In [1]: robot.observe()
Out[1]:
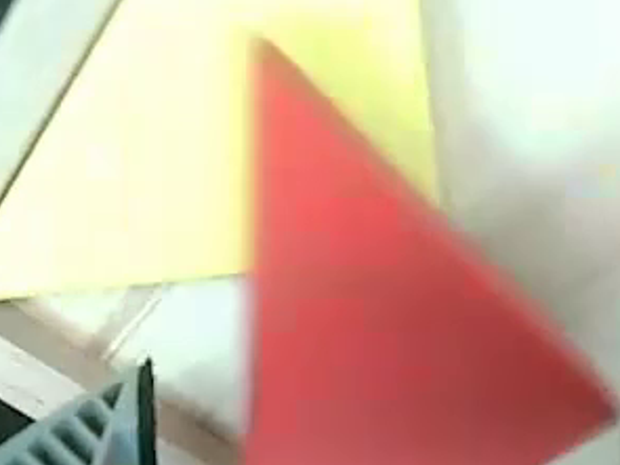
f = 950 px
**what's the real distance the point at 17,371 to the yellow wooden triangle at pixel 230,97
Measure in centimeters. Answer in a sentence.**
Taking depth into account, the point at 17,371 and the yellow wooden triangle at pixel 230,97 are 5.7 centimetres apart.

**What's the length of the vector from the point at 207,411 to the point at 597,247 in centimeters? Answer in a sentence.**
The vector from the point at 207,411 to the point at 597,247 has a length of 6.2 centimetres.

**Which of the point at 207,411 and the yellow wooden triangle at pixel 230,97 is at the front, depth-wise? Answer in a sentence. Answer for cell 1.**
Measured from the camera, the closer of the point at 207,411 and the yellow wooden triangle at pixel 230,97 is the yellow wooden triangle at pixel 230,97.

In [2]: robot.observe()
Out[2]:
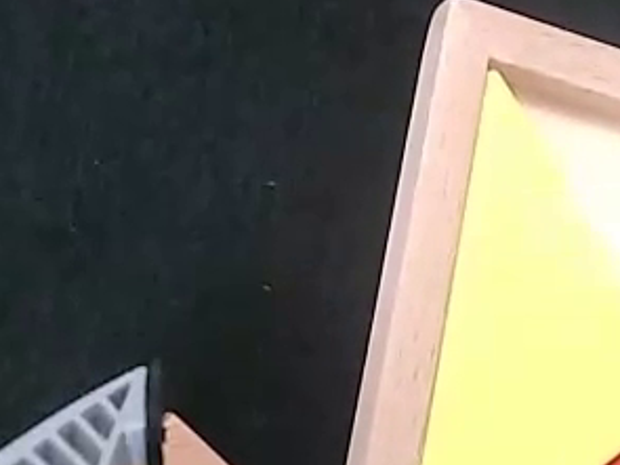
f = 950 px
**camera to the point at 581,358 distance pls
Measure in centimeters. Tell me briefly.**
The point at 581,358 sits 17.5 centimetres from the camera.

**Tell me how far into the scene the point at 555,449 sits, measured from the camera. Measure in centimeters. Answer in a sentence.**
Seen from the camera, the point at 555,449 lies at a depth of 17.0 centimetres.

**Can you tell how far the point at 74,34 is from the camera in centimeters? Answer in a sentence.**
The distance from the camera to the point at 74,34 is 16.1 centimetres.

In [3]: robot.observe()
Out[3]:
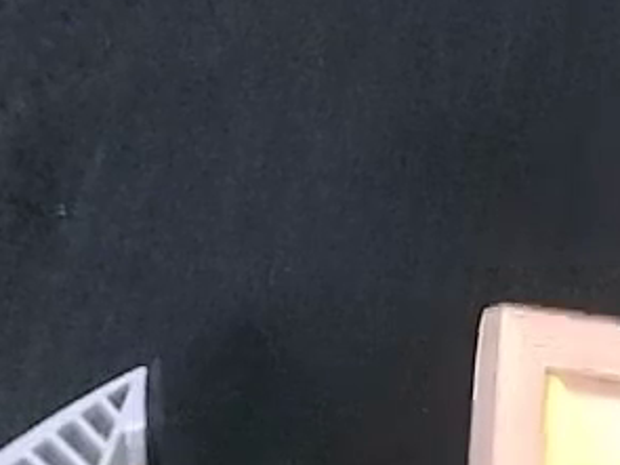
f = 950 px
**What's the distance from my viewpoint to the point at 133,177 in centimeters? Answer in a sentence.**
The point at 133,177 has a depth from the camera of 16.5 centimetres.

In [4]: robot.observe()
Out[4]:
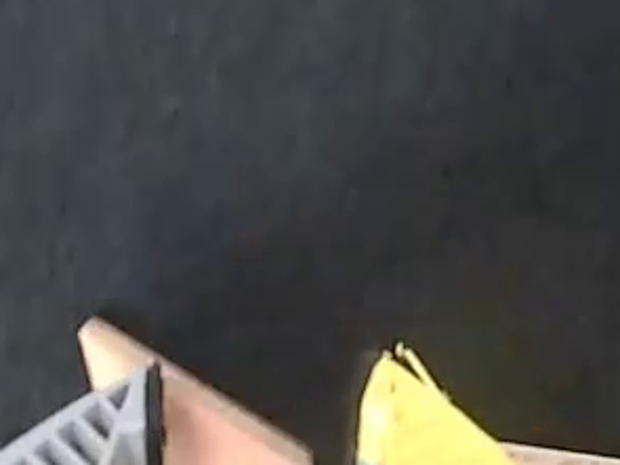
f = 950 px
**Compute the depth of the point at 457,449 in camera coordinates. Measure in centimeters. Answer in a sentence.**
The distance between the lens and the point at 457,449 is 11.1 centimetres.

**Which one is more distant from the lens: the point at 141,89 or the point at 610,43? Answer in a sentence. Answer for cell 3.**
Between the point at 141,89 and the point at 610,43, the greater distance from the camera belongs to the point at 610,43.

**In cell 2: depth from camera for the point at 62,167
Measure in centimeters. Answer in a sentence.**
In camera coordinates, the point at 62,167 has a depth of 15.7 centimetres.

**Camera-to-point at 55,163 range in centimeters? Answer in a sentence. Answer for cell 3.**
Relative to the camera, the point at 55,163 sits at a depth of 16.1 centimetres.

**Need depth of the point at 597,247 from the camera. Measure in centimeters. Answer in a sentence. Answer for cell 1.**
In camera coordinates, the point at 597,247 has a depth of 13.1 centimetres.

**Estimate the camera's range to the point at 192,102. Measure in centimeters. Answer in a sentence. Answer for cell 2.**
The z-distance from the camera to the point at 192,102 is 16.6 centimetres.

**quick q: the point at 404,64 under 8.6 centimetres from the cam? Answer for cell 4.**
No.

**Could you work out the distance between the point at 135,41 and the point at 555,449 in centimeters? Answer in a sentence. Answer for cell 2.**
Measured point to point, the point at 135,41 and the point at 555,449 are 10.1 centimetres apart.

